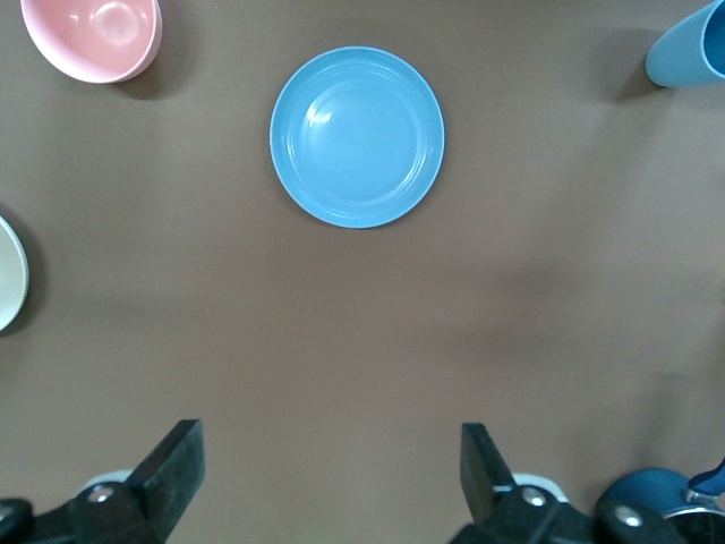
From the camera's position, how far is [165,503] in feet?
0.396

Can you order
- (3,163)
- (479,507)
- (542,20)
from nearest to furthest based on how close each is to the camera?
(479,507) < (542,20) < (3,163)

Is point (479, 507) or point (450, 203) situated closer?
point (479, 507)

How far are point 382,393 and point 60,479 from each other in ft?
1.612

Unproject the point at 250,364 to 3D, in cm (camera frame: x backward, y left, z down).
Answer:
(-59.1, 15.5, 12.2)

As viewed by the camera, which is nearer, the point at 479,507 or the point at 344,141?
the point at 479,507

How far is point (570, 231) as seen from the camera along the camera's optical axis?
545mm

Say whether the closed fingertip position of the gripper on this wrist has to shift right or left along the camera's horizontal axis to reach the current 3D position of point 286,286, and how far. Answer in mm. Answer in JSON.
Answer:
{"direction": "left", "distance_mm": 91}

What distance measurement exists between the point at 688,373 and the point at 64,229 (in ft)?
2.767

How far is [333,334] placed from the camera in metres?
0.580

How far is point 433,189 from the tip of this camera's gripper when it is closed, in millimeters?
416

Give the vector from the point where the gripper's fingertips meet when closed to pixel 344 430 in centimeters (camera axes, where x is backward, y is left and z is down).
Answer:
(-45.0, 1.8, 15.9)

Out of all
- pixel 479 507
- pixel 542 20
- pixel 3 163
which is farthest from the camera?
pixel 3 163

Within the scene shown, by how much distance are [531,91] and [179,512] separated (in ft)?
1.753

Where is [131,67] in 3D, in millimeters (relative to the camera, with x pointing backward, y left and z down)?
(-480, 258, -228)

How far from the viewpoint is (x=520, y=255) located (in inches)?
21.79

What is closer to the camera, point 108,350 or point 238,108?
point 238,108

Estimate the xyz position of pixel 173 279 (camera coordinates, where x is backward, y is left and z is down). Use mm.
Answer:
(-565, 248, 7)

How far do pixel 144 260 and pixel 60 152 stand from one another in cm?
16.0

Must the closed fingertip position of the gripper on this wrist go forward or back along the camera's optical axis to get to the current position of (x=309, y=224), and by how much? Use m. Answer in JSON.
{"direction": "forward", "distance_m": 0.383}

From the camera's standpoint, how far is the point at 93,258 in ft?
1.834

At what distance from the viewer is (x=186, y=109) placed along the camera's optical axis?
516 millimetres

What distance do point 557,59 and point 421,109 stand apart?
0.166 metres

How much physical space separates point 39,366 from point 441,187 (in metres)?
0.591

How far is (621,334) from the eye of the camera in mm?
577

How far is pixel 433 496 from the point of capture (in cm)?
63.9

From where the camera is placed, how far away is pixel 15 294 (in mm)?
546
